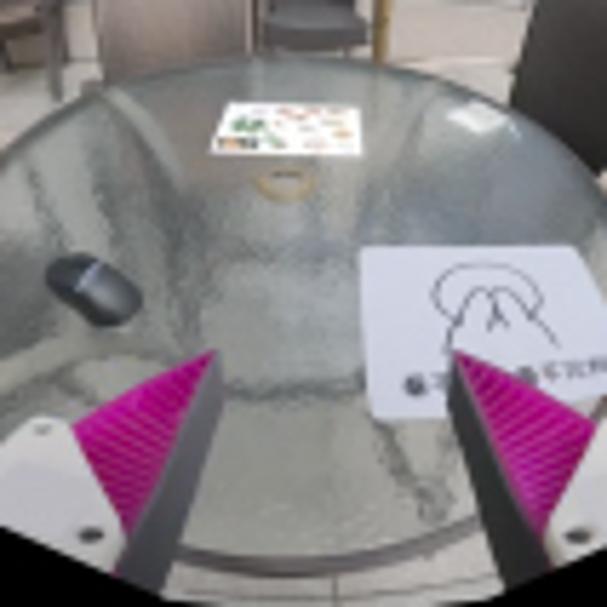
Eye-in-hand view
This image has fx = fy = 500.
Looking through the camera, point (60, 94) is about 235.8 centimetres away.
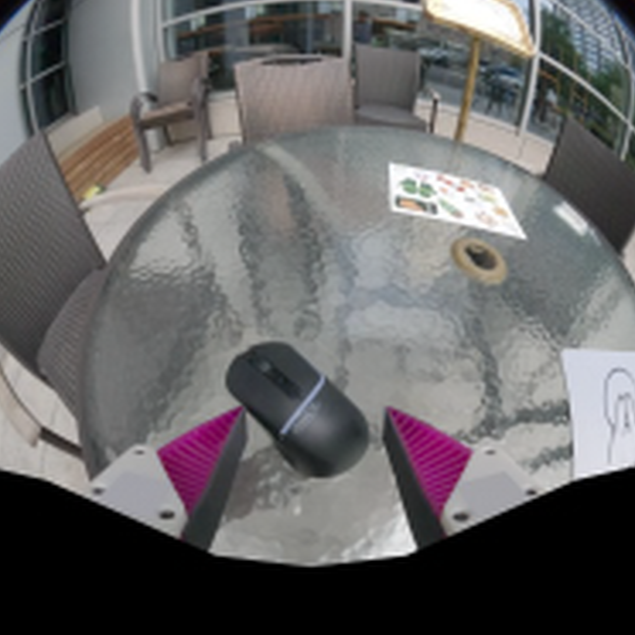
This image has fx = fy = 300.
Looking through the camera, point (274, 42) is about 185.9 centimetres away.
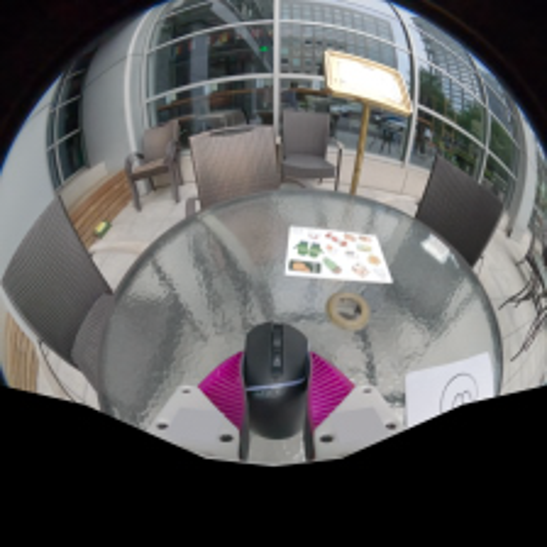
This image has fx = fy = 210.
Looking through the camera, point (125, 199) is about 228.2 centimetres away.
